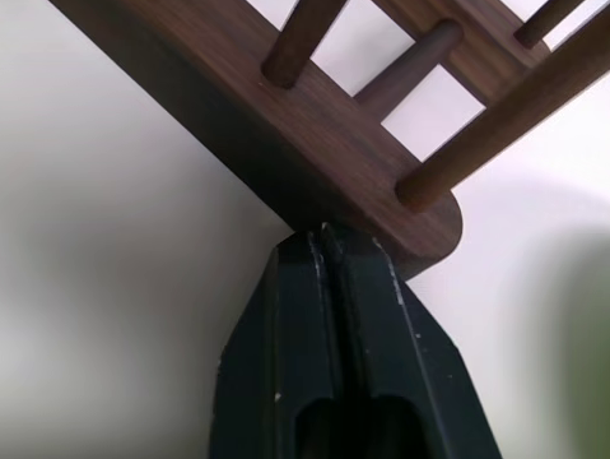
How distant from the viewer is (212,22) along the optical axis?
9.7 centimetres

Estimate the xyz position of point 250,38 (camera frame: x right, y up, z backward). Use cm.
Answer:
(-1.1, 3.8, -9.8)

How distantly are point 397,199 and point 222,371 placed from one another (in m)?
0.049

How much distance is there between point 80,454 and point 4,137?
6.1 centimetres

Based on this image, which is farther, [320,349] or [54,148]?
[54,148]

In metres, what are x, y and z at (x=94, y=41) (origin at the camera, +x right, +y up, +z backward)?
(-0.047, 0.042, -0.107)

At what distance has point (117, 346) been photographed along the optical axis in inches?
3.41

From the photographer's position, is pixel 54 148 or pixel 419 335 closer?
pixel 419 335

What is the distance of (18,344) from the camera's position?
80 millimetres

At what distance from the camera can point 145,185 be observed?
99 millimetres

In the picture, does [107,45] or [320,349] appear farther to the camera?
[107,45]

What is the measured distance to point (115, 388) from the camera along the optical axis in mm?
84

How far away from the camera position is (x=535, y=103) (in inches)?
2.93

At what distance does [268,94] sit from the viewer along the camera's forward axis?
9.6 cm

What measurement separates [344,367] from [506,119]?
45 mm

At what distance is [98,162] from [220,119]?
26mm

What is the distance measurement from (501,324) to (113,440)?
3.69 inches

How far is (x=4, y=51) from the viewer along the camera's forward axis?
0.325ft

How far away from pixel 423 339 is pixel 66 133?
0.079 meters

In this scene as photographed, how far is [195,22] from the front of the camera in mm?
97

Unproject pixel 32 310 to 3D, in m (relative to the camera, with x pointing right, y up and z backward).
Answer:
(-0.047, -0.014, -0.083)
